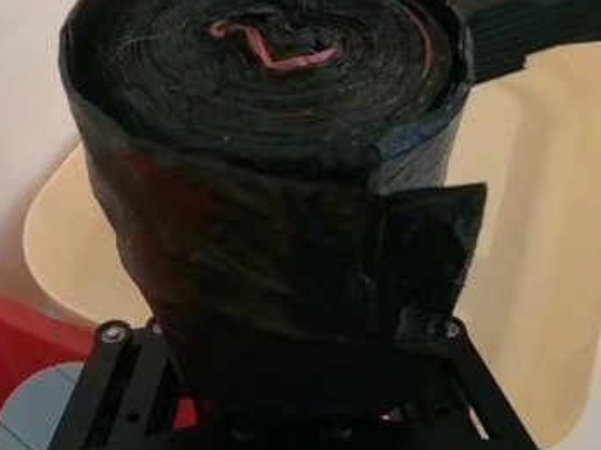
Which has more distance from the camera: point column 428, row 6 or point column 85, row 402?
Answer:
Point column 85, row 402
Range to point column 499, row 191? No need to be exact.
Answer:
17 inches
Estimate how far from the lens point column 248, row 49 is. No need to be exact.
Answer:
3 inches
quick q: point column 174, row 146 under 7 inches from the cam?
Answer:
Yep
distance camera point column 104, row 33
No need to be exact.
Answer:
3 inches
